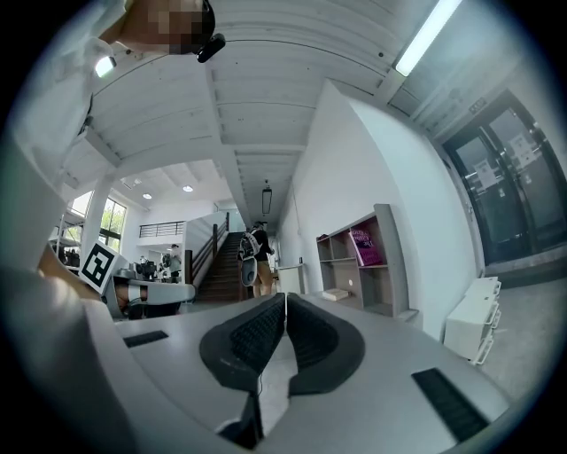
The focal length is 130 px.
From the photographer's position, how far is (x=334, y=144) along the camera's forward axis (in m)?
1.150

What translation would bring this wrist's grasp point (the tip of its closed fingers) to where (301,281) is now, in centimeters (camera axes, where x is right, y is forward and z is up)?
(31.3, 236.6, -99.1)

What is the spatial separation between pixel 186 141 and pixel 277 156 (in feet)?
4.859

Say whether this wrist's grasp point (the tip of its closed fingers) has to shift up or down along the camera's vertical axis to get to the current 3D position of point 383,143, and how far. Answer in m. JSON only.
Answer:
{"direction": "up", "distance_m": 0.629}

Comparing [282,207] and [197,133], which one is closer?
[197,133]

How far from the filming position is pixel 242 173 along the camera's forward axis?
2.494 metres

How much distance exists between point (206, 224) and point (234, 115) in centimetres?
391.7

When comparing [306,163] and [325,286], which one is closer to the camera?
[325,286]

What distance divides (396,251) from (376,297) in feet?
1.290

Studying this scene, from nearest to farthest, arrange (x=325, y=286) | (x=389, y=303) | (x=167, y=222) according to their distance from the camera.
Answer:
1. (x=389, y=303)
2. (x=325, y=286)
3. (x=167, y=222)

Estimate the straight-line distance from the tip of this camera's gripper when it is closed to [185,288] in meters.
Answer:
0.165

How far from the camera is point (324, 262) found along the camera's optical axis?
1.405 m

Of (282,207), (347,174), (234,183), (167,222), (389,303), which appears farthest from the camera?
(167,222)

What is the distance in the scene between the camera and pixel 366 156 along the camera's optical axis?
791mm

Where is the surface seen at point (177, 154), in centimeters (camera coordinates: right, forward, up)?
(-160.8, 151.9, 108.4)

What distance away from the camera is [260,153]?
2.110 m

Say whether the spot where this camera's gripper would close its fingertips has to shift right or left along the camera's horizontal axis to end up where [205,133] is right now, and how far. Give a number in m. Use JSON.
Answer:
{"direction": "left", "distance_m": 1.058}

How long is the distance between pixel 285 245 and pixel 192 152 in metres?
3.241

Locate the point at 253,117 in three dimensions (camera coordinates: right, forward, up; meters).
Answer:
(-0.420, 1.439, 1.447)

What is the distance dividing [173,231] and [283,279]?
24.358ft

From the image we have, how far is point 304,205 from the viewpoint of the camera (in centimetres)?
216.5

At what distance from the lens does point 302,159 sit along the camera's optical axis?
2.067 m

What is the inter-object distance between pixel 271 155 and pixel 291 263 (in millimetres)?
2539

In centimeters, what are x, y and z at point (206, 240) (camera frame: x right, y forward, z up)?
(-269.1, 415.8, -44.8)

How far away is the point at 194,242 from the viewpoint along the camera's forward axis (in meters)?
3.322

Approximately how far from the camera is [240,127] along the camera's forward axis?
1535mm

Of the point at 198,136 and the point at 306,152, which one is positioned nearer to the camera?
the point at 198,136
